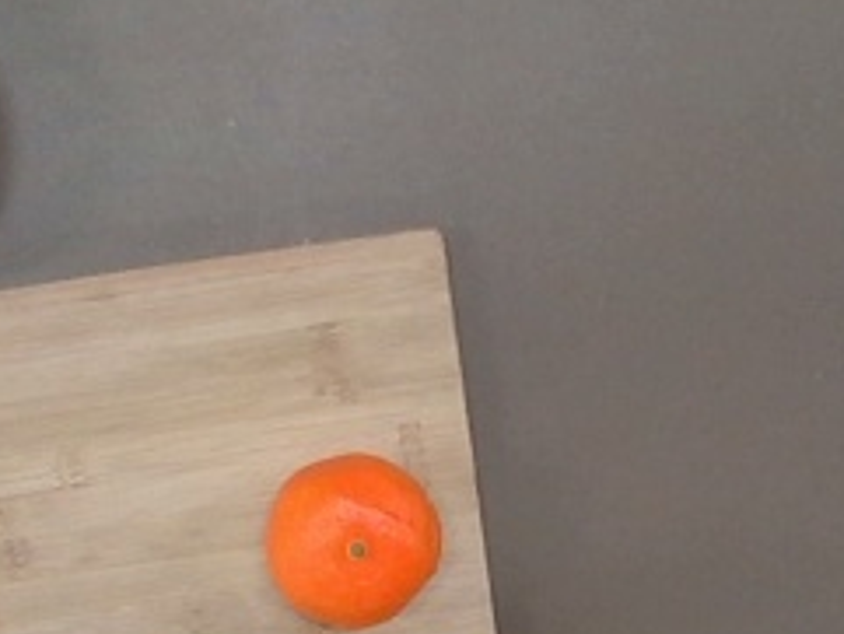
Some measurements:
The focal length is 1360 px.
Input: What's the orange near [351, 541]'s width? [centimetres] No need to be exact.
Output: It's about 7 cm across.
Input: Quick one: depth of the tray near [134, 411]? [centimetres] No need to be exact.
Output: Estimated at 60 cm.
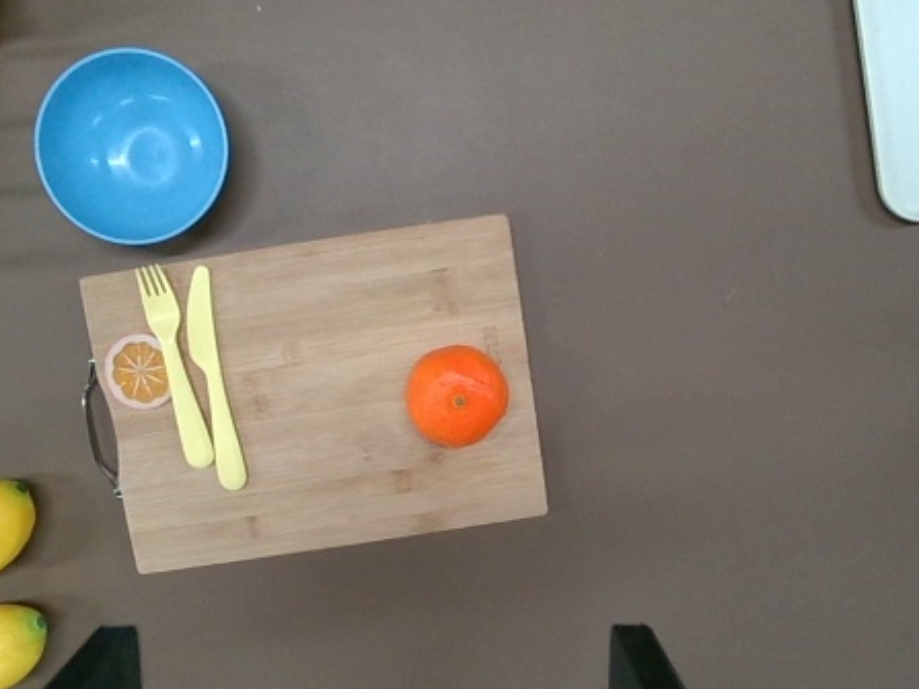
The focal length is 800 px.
Input: Quick one: depth of the orange near [455, 393]? [centimetres] No need to be exact.
Output: Estimated at 56 cm.
